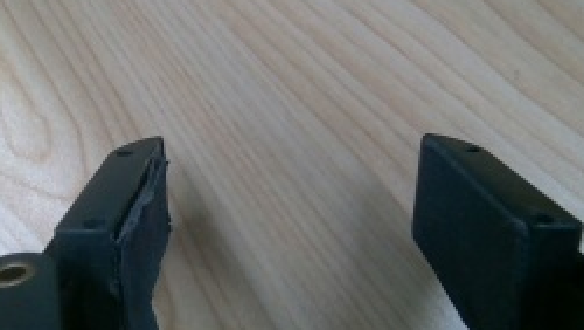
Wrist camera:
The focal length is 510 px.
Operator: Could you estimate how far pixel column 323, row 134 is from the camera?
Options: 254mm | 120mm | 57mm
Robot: 120mm
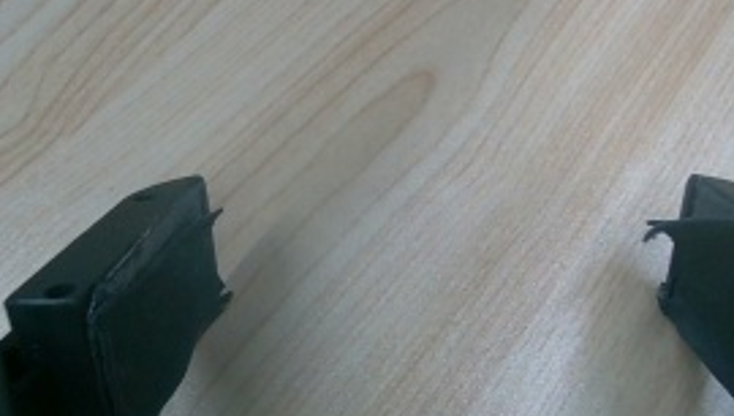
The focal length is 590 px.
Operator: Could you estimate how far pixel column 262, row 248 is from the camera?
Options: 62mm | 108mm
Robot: 108mm
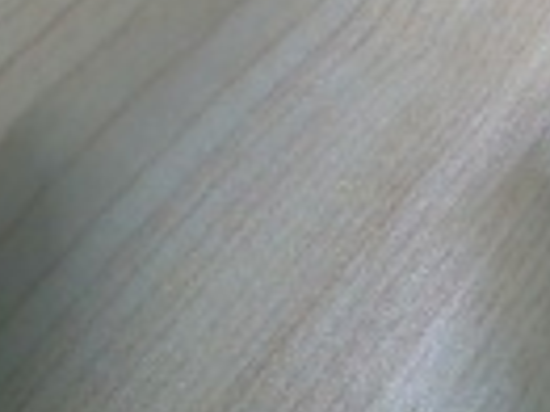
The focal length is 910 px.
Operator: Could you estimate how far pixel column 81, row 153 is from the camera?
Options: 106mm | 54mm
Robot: 106mm
